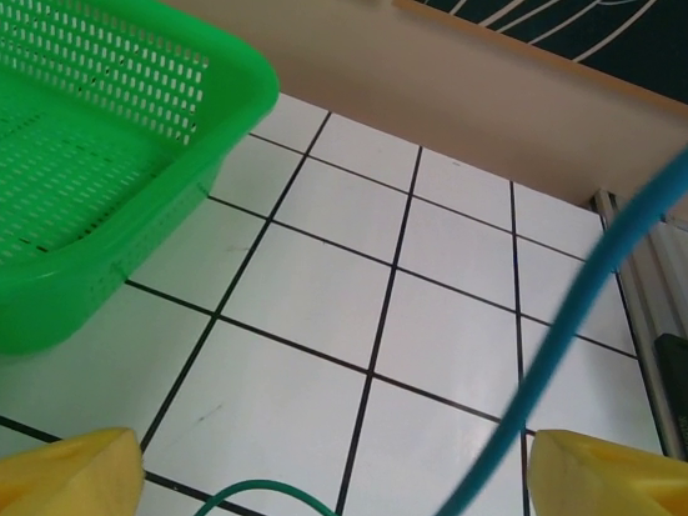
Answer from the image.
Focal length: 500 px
Operator: The green basket at <83, 158> — depth? Give it in m. Tell me briefly.
Robot: It's 0.355 metres away.
Operator: Which of the spot at <88, 427> and the spot at <171, 49> is at the front, depth-wise? Tell me briefly.
Robot: The spot at <88, 427> is closest.
Operator: Looking at this photo, would you say the spot at <382, 35> is nearer to the camera than the spot at <51, 327>? Write 1 for yes and 0 for no.
Robot: 0
Operator: Distance of the green basket at <83, 158> relative to the spot at <488, 128>? Give it in m. Tell me briefly.
Robot: Straight line: 0.402 metres.
Operator: What is the distance between the camera and the spot at <129, 170>? Give it in m. Tell me briefly.
Robot: 0.359 metres.
Operator: Tell me the distance between the spot at <185, 365> and the spot at <382, 35>. Give it in m. Tell me briefly.
Robot: About 0.397 metres, straight-line.
